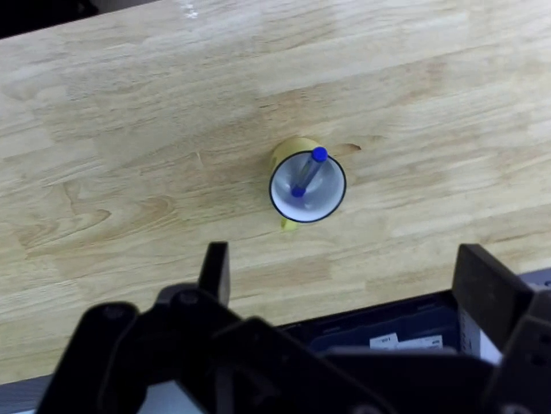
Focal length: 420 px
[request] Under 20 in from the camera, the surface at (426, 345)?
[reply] No.
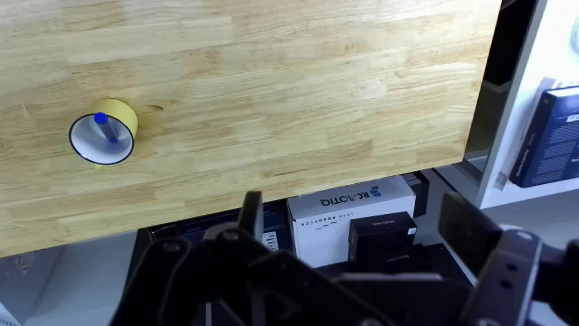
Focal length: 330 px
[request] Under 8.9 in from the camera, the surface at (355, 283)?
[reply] Yes.
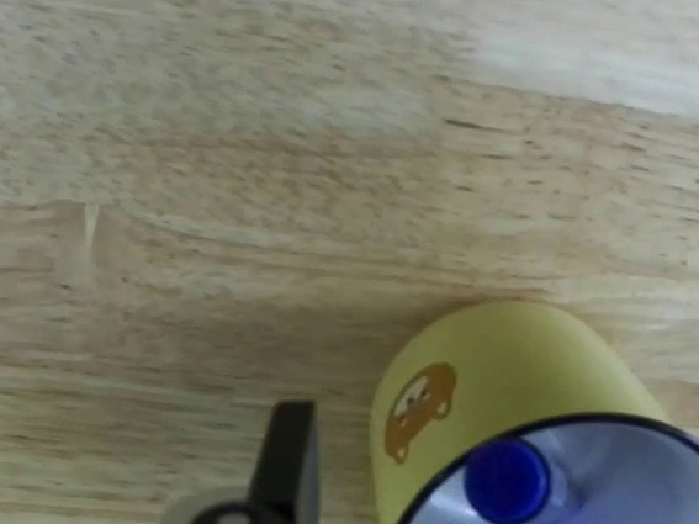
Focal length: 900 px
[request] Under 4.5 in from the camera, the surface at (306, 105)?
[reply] No.
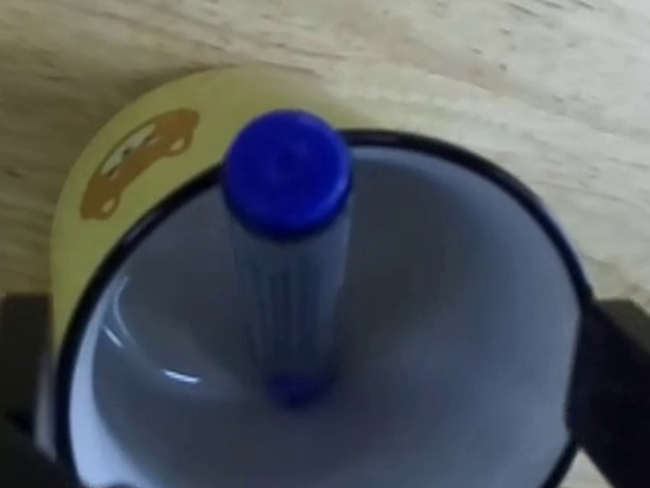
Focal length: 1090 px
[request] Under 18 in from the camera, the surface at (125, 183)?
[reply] Yes.
